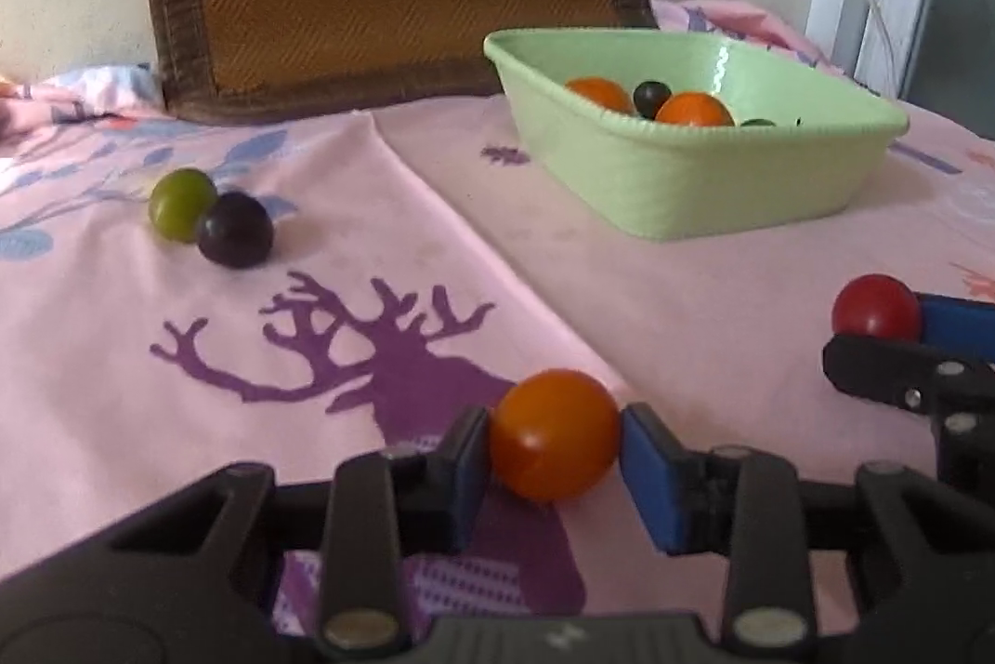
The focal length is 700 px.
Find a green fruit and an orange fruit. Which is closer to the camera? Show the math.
Green fruit: pixel (180, 198), depth ≈ 23.0 cm
Orange fruit: pixel (553, 435), depth ≈ 14.1 cm
Comparison: 14.1 < 23.0
Closer to the camera: orange fruit
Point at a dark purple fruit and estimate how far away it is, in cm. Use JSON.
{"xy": [233, 229], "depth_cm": 22.3}
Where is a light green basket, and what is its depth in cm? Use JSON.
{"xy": [696, 178], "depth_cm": 25.7}
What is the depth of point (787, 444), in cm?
18.8
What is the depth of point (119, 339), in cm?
18.8
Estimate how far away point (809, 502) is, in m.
0.093
